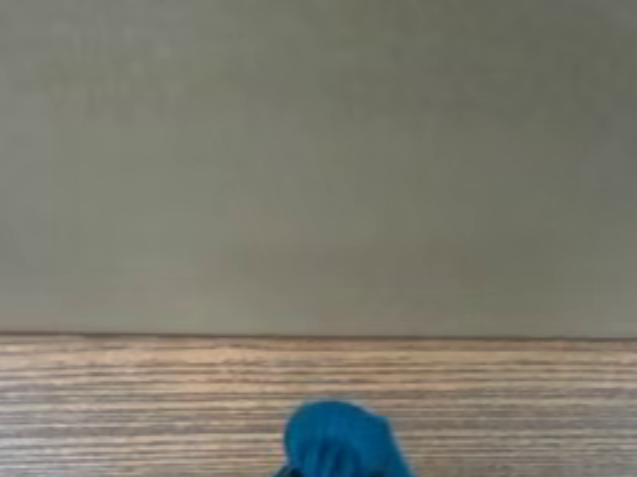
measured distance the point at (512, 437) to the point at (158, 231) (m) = 0.138
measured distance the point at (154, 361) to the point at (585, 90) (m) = 0.163
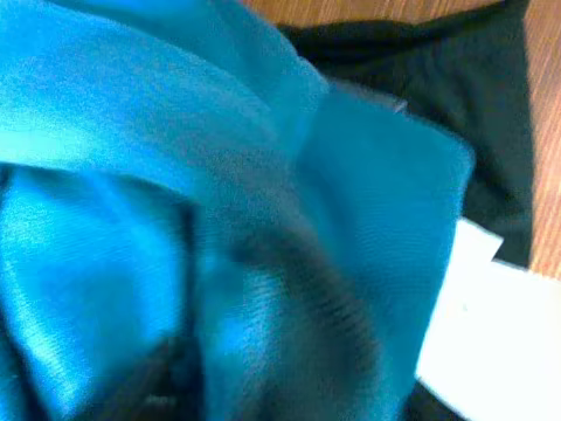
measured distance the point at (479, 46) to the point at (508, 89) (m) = 0.031
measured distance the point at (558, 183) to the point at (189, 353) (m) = 0.216
